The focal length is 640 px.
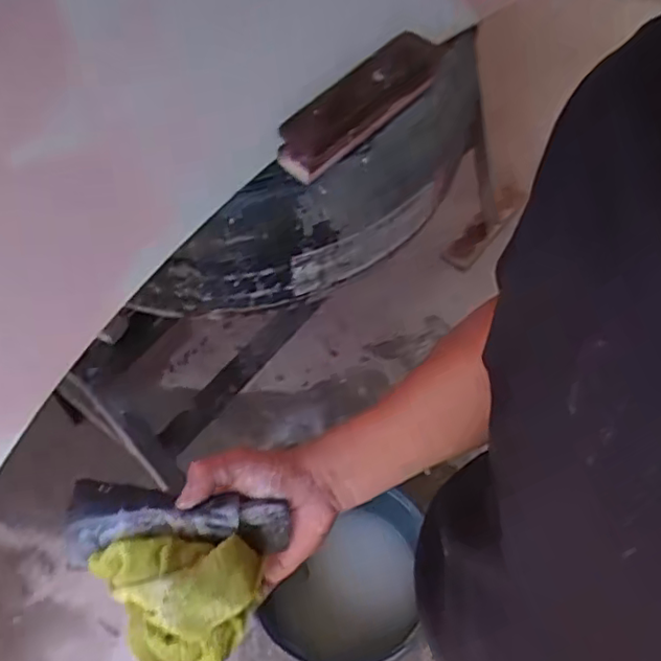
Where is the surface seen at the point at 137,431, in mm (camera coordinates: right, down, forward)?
(-317, 166, 1056)

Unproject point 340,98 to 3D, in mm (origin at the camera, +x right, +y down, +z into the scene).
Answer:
(12, -277, 768)

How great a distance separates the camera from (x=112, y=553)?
0.412 meters

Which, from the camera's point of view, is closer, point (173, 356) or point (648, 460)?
point (648, 460)

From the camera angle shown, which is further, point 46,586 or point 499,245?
point 499,245

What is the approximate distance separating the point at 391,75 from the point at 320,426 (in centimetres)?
94.6

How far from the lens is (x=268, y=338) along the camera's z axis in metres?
1.230

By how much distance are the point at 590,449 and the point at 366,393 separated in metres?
1.338

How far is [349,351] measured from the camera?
1.639m

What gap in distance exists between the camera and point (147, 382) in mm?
1618

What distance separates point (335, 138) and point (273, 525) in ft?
1.537

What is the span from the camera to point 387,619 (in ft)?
3.247

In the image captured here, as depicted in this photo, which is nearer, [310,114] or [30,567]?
[310,114]

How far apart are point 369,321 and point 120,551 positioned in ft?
4.156

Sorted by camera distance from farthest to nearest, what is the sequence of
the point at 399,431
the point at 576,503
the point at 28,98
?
the point at 28,98
the point at 399,431
the point at 576,503

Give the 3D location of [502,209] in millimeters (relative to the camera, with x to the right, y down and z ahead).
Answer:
(494, -347, 1848)

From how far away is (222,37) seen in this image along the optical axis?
672 millimetres

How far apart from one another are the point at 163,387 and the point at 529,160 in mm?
1214

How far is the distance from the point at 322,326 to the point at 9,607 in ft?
2.951

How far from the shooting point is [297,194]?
759 mm

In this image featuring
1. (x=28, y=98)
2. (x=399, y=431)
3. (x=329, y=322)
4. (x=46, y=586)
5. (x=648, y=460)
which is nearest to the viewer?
(x=648, y=460)

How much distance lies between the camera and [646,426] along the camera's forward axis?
0.235 m

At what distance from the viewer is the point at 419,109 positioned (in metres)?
0.824
